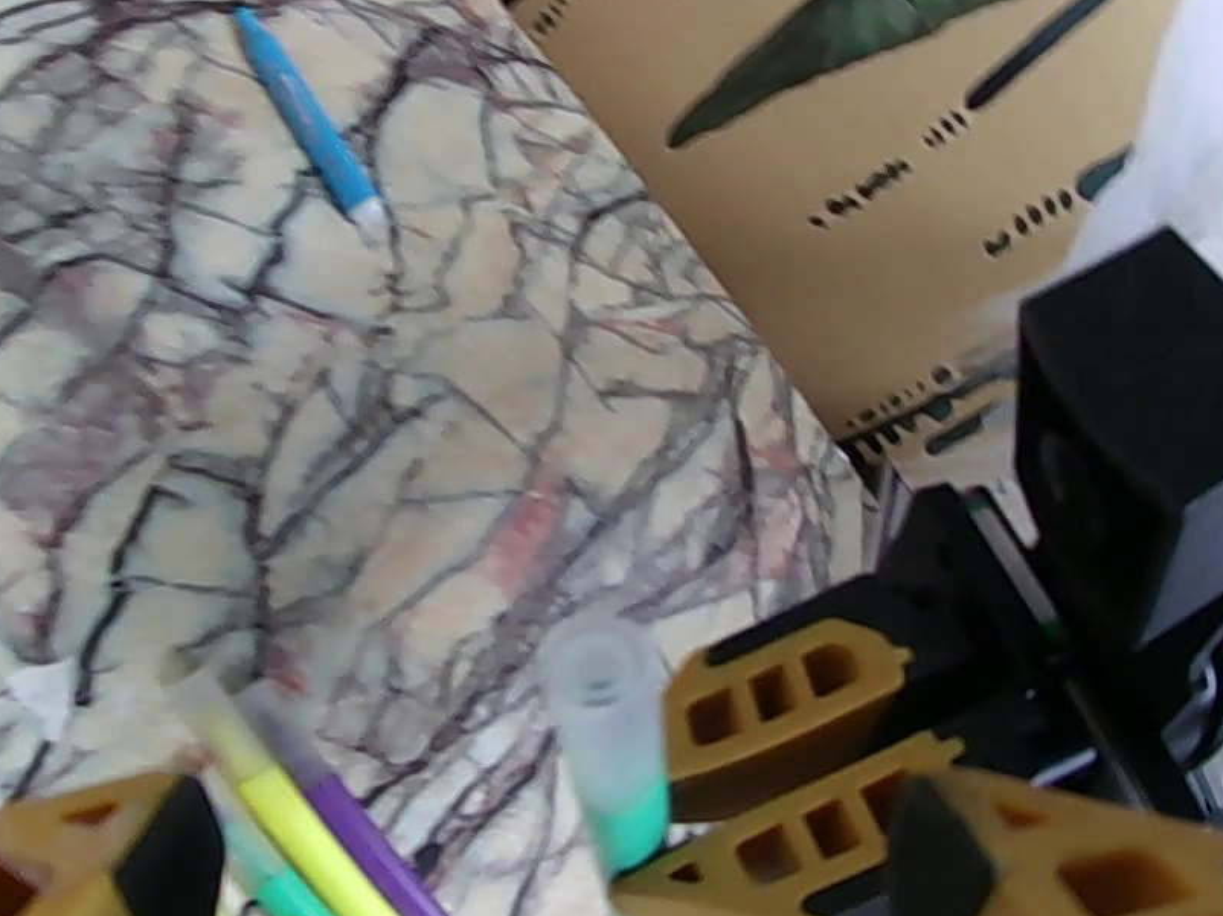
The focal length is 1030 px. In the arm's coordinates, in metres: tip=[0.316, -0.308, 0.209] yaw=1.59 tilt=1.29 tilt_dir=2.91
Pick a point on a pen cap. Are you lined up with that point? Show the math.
Pen cap: pixel (604, 671)
Where the gripper would land if lowered straight down: (7, 899)
Error right in the image ≈ 0.025 m
Error up in the image ≈ 0.024 m
Image right, in the arm's axes = (cos(yaw), sin(yaw)) = (cos(1.59), sin(1.59)) = (-0.019, 1.000)
Image up, in the arm's axes = (-sin(yaw), cos(yaw)) = (-1.000, -0.019)
Move = error right × image right + error up × image up = 0.025 × (-0.019, 1.000) + 0.024 × (-1.000, -0.019) = (-0.024, 0.025) m
Goal = tip + move = (0.316, -0.308) + (-0.024, 0.025) = (0.292, -0.283) m
Length of the move = √((-0.024)² + 0.025²) = 0.035 m
Lined up (within 0.02 m)? 0.035 ≥ 0.02, so no
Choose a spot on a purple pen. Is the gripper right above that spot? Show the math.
Purple pen: pixel (333, 800)
Where the gripper would land if lowered straight down: (7, 899)
Error right in the image ≈ 0.093 m
Error up in the image ≈ 0.053 m
Image right, in the arm's axes = (cos(yaw), sin(yaw)) = (cos(1.59), sin(1.59)) = (-0.019, 1.000)
Image up, in the arm's axes = (-sin(yaw), cos(yaw)) = (-1.000, -0.019)
Move = error right × image right + error up × image up = 0.093 × (-0.019, 1.000) + 0.053 × (-1.000, -0.019) = (-0.055, 0.092) m
Goal = tip + move = (0.316, -0.308) + (-0.055, 0.092) = (0.261, -0.216) m
Length of the move = √((-0.055)² + 0.092²) = 0.107 m
Lined up (within 0.02 m)? 0.107 ≥ 0.02, so no
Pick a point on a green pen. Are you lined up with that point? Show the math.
Green pen: pixel (258, 860)
Where the gripper would land if lowered straight down: (7, 899)
Error right in the image ≈ 0.071 m
Error up in the image ≈ 0.030 m
Image right, in the arm's axes = (cos(yaw), sin(yaw)) = (cos(1.59), sin(1.59)) = (-0.019, 1.000)
Image up, in the arm's axes = (-sin(yaw), cos(yaw)) = (-1.000, -0.019)
Move = error right × image right + error up × image up = 0.071 × (-0.019, 1.000) + 0.030 × (-1.000, -0.019) = (-0.031, 0.070) m
Goal = tip + move = (0.316, -0.308) + (-0.031, 0.070) = (0.285, -0.238) m
Length of the move = √((-0.031)² + 0.070²) = 0.077 m
Lined up (within 0.02 m)? 0.077 ≥ 0.02, so no
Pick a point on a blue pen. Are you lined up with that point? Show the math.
Blue pen: pixel (346, 183)
Where the gripper would land if lowered straight down: (7, 899)
Error right in the image ≈ 0.068 m
Error up in the image ≈ 0.307 m
Image right, in the arm's axes = (cos(yaw), sin(yaw)) = (cos(1.59), sin(1.59)) = (-0.019, 1.000)
Image up, in the arm's axes = (-sin(yaw), cos(yaw)) = (-1.000, -0.019)
Move = error right × image right + error up × image up = 0.068 × (-0.019, 1.000) + 0.307 × (-1.000, -0.019) = (-0.308, 0.062) m
Goal = tip + move = (0.316, -0.308) + (-0.308, 0.062) = (0.008, -0.246) m
Length of the move = √((-0.308)² + 0.062²) = 0.314 m
Lined up (within 0.02 m)? 0.314 ≥ 0.02, so no
